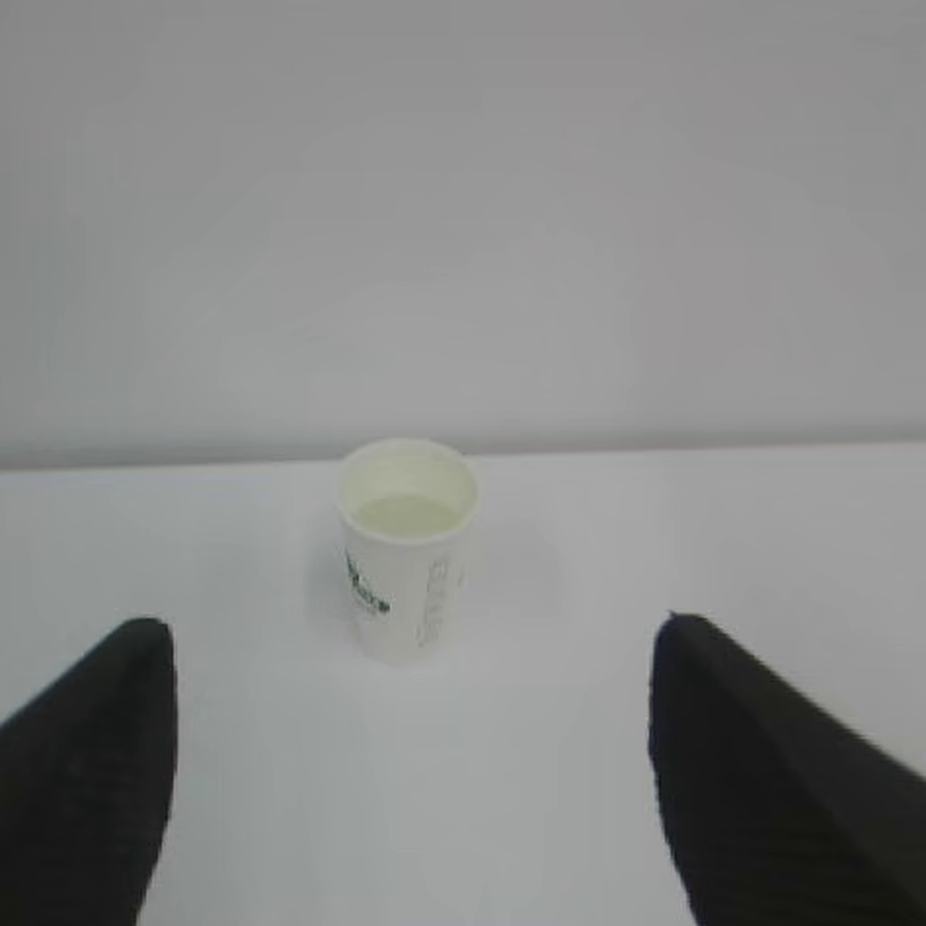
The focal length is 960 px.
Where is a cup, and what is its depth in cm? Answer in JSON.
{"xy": [406, 552], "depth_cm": 50.5}
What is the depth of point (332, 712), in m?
0.554
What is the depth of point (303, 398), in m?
0.727
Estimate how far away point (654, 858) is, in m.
0.483
